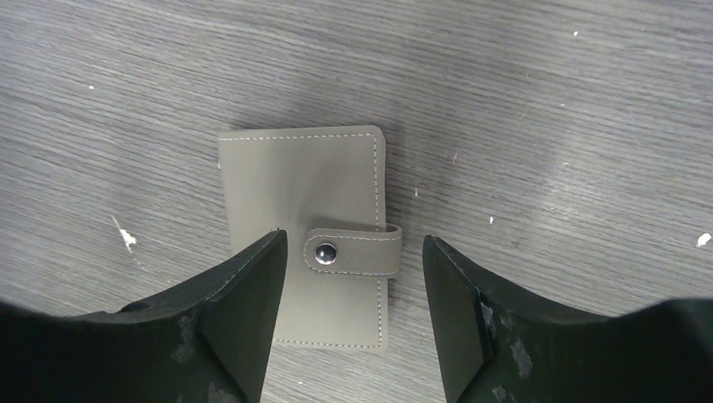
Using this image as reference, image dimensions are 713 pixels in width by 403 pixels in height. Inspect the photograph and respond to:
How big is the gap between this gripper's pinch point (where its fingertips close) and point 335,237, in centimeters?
0.8

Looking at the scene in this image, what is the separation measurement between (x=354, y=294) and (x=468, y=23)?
12.3 centimetres

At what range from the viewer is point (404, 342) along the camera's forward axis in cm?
18.5

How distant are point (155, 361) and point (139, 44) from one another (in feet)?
0.566

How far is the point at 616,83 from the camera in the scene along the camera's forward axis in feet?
0.446

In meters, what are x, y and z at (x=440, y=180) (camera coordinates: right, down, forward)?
(0.036, -0.010, 0.159)

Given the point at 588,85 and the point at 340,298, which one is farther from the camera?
the point at 340,298

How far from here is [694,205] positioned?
5.53 inches

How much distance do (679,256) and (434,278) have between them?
4.22 inches

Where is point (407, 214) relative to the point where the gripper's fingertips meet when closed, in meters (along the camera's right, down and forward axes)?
(0.025, -0.012, 0.017)

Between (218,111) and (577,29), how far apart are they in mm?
156

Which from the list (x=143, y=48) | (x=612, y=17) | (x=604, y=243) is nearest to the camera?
(x=612, y=17)

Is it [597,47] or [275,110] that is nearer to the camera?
[597,47]

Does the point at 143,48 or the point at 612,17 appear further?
the point at 143,48

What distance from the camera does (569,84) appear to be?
139mm

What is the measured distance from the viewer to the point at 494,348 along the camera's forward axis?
0.070 metres

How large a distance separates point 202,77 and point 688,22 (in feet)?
0.640

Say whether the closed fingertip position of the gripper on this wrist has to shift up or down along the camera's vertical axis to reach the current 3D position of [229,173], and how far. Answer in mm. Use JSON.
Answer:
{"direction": "up", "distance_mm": 30}

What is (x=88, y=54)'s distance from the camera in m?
0.181

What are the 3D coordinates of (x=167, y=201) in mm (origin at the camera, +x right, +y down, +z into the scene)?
(-102, -1, 194)

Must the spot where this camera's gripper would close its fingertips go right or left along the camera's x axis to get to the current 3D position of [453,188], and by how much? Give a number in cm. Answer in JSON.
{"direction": "right", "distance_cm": 4.5}

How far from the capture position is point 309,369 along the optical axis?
0.666ft

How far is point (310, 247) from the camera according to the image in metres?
0.156

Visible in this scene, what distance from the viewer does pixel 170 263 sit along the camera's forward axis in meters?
0.205

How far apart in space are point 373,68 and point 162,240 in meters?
0.148

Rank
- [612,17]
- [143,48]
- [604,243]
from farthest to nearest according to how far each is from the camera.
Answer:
[143,48] > [604,243] > [612,17]

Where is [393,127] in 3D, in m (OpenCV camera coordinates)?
(0.015, -0.033, 0.158)
